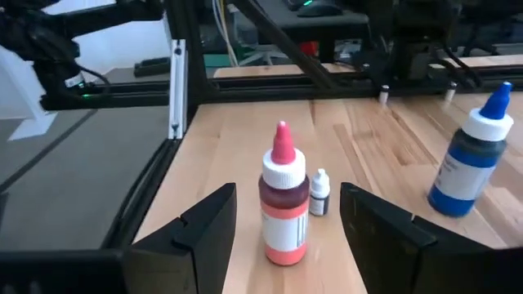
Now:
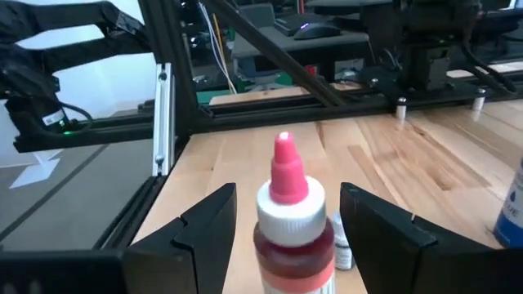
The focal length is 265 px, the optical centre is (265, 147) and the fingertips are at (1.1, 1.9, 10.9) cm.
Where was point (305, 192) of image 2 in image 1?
[293, 160]
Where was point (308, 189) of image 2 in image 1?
[295, 158]
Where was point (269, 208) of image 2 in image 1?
[270, 166]
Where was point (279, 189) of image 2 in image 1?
[278, 156]
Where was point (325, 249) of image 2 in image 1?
[302, 193]
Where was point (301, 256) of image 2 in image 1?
[287, 195]
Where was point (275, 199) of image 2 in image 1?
[274, 161]
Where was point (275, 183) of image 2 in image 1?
[275, 152]
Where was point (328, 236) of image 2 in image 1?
[305, 186]
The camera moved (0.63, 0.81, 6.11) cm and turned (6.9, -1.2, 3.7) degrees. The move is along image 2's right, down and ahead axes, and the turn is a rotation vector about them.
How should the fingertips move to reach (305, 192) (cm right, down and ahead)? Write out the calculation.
Same point in image 1: (293, 160)
Lens distortion: small
Without the rotation = (293, 160) rotated by (-6.9, 1.2, -3.7) degrees = (301, 190)
Shift in x = 301 - 305 = -4 px, too small to triangulate
Depth by eye ≈ 9.7 cm
Right of the camera = (x - centre x) · depth / focal length = (305 - 265) · 9.7 / 265 = 1.5 cm
Down from the camera = (y - centre y) · depth / focal length = (192 - 147) · 9.7 / 265 = 1.6 cm
Offset = (right, down, depth) - fingertips = (1.5, 1.6, 9.7) - (1.1, 1.9, 10.9) = (0.4, -0.3, -1.2) cm
Between the fingers? yes
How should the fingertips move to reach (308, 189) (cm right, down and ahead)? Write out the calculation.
Same point in image 1: (295, 158)
Lens distortion: small
Without the rotation = (295, 158) rotated by (-6.9, 1.2, -3.7) degrees = (303, 188)
Shift in x = 303 - 308 = -5 px, too small to triangulate
Depth by eye ≈ 9.9 cm
Right of the camera = (x - centre x) · depth / focal length = (308 - 265) · 9.9 / 265 = 1.6 cm
Down from the camera = (y - centre y) · depth / focal length = (189 - 147) · 9.9 / 265 = 1.6 cm
Offset = (right, down, depth) - fingertips = (1.6, 1.6, 9.9) - (1.1, 1.9, 10.9) = (0.5, -0.3, -1.0) cm
Between the fingers? yes
